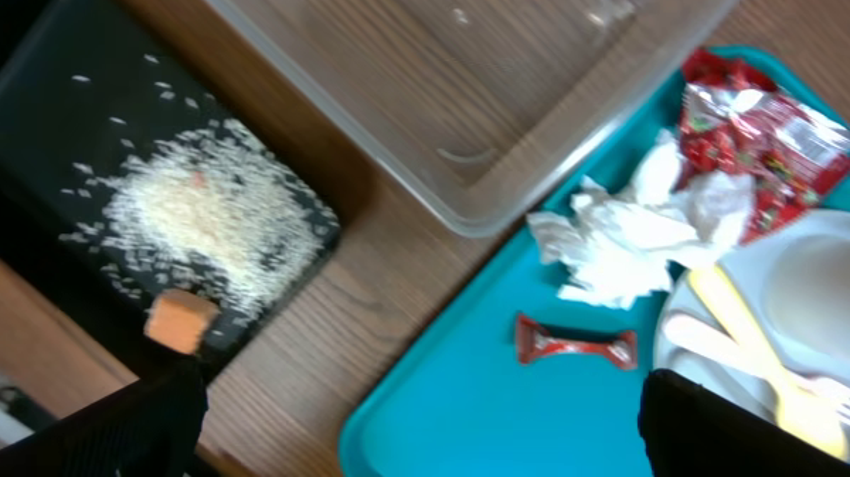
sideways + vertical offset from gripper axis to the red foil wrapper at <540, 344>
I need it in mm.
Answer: Right: 79 mm, down: 136 mm
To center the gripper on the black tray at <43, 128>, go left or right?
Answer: Left
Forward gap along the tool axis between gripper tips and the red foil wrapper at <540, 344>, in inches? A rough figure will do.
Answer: 7 in
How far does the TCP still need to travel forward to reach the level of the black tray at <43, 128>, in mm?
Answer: 253 mm
